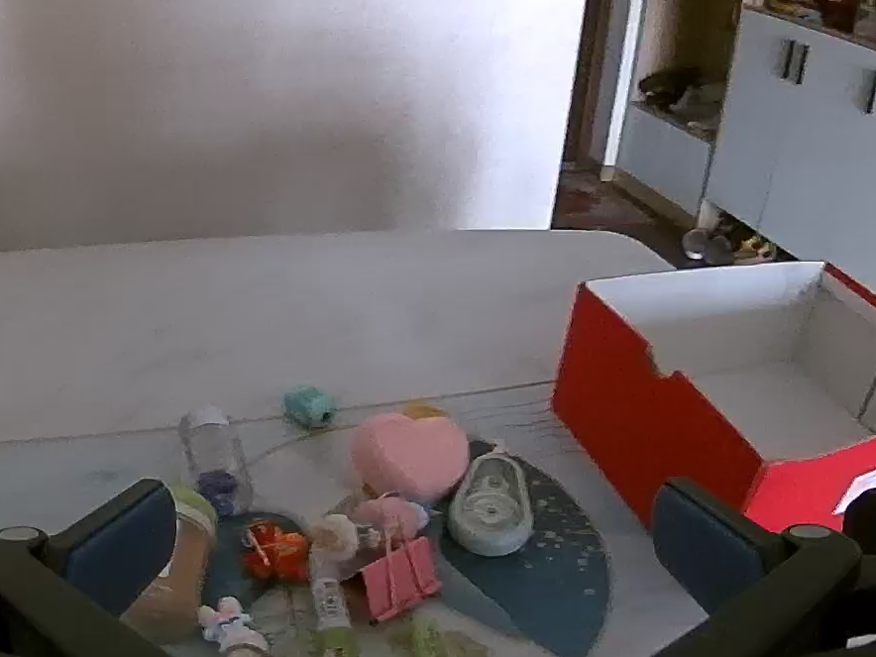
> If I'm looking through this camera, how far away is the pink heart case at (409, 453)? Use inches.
The pink heart case at (409, 453) sits about 17.9 in away.
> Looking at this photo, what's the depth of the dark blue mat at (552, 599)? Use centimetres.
I'd say 40.9 cm.
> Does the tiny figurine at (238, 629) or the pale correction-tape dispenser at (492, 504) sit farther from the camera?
The pale correction-tape dispenser is further away.
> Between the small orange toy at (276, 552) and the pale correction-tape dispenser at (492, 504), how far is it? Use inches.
Roughly 5.4 in in a straight line.
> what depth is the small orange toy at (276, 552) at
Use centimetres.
Maybe 40.1 cm.
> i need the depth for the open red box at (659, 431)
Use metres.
0.432 m, roughly.
